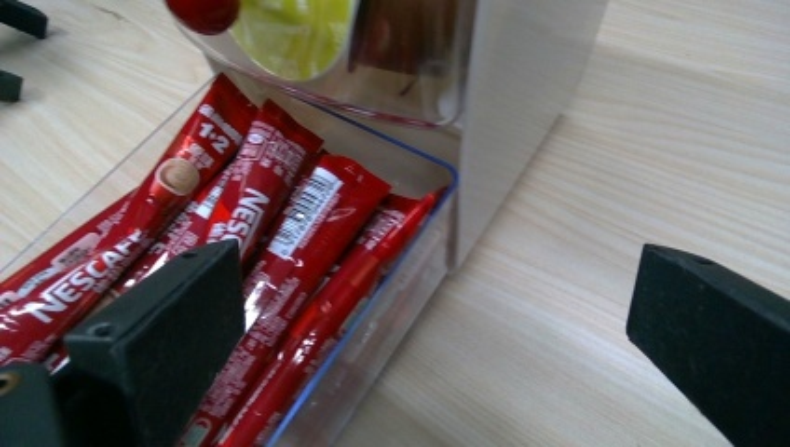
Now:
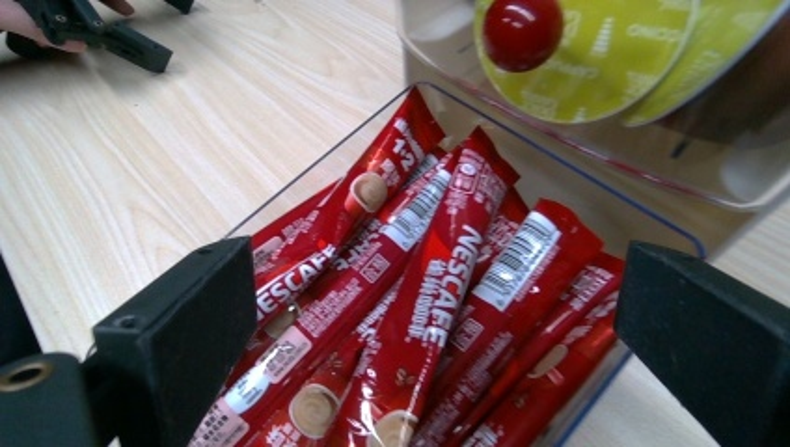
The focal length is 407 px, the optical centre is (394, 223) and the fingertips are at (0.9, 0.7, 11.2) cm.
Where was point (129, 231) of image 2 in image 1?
out of view
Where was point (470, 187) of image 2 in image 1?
[256, 154]
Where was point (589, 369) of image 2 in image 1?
[359, 295]
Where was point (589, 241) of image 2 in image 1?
[377, 186]
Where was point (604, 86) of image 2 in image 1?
[320, 40]
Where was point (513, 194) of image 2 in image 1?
[316, 158]
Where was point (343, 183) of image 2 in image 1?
[152, 172]
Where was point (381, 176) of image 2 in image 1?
[188, 159]
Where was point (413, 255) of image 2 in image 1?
[206, 224]
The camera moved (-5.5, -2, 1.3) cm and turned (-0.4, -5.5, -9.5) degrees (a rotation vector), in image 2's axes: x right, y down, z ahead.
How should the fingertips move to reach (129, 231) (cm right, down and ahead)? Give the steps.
Same point in image 1: out of view, so can't triangulate
Estimated depth: about 23.6 cm
Right of the camera = (x - centre x) * depth / focal length = (129 - 394) * 23.6 / 407 = -15.4 cm
Down from the camera = (y - centre y) * depth / focal length = (231 - 223) * 23.6 / 407 = 0.5 cm
Offset = (right, down, depth) - fingertips = (-15.4, 0.5, 23.6) - (0.9, 0.7, 11.2) = (-16.3, -0.2, 12.4) cm
If I closed now, would that point be between the fingertips? no
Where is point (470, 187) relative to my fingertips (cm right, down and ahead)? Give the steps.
Same point in image 1: (256, 154)
Lens distortion: small
Without the rotation = (256, 154) rotated by (0.4, 5.5, 9.5) degrees = (311, 135)
Parallax in x = 311 - 470 = -159 px
Pixels from centre = 311 - 394 = -83 px
Depth = (focal length * move right - pixels from centre * move ahead) / parallax = (407 * (-5.5) - (-83) * 1.3) / (-159) = (-2238.5 - (-107.9)) / (-159) = -2130.6 / (-159) = 13.4 cm
Right of the camera = (x - centre x) * depth / focal length = (470 - 394) * 13.4 / 407 = 2.5 cm
Down from the camera = (y - centre y) * depth / focal length = (187 - 223) * 13.4 / 407 = -1.2 cm
Offset = (right, down, depth) - fingertips = (2.5, -1.2, 13.4) - (0.9, 0.7, 11.2) = (1.6, -1.9, 2.2) cm
If I closed now, would that point be between the fingertips? no
